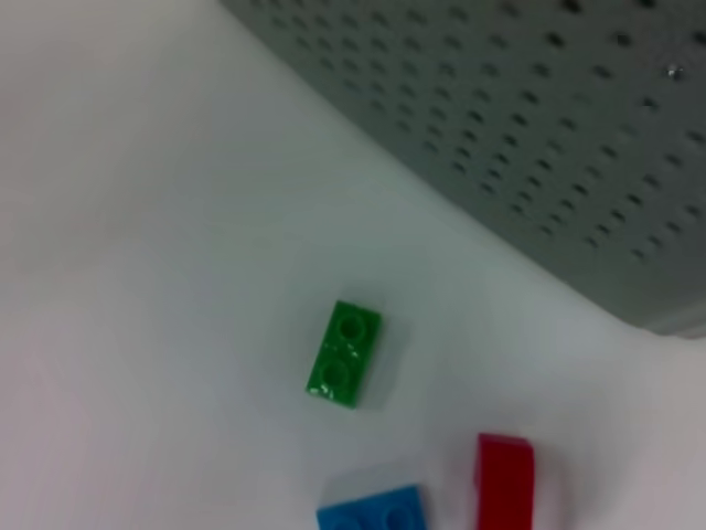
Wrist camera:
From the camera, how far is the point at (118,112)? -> 245mm.
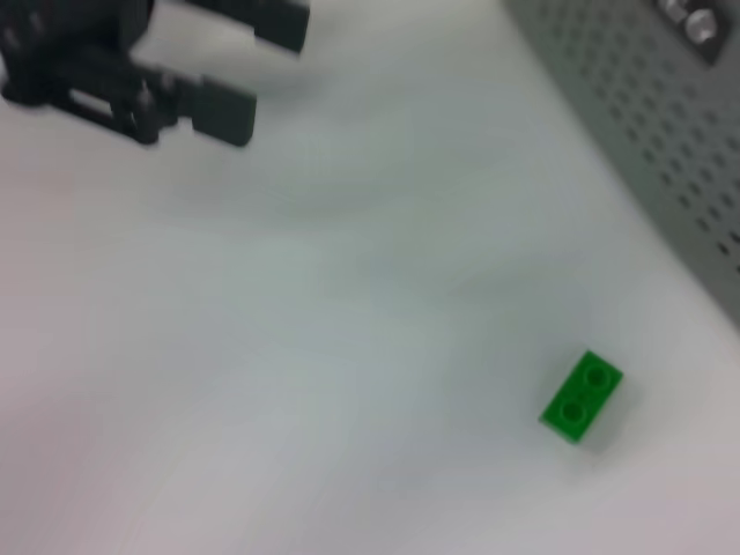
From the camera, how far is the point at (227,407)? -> 271mm.
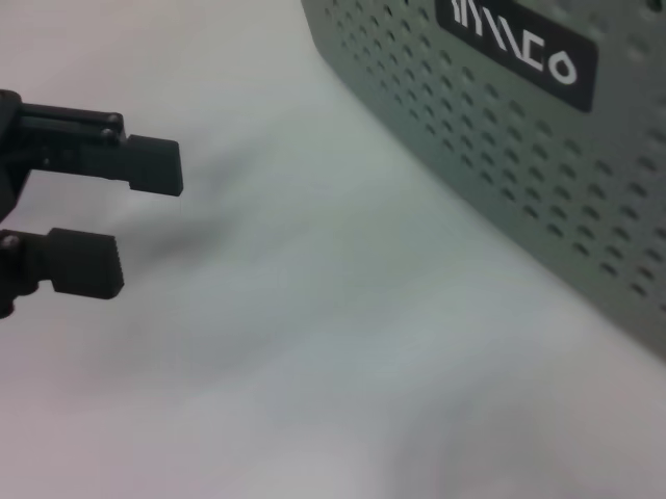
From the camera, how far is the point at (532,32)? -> 152mm.
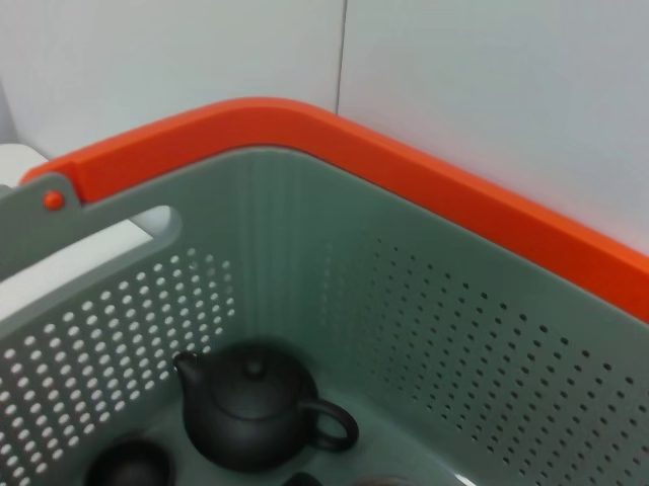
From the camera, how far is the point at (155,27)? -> 399mm.
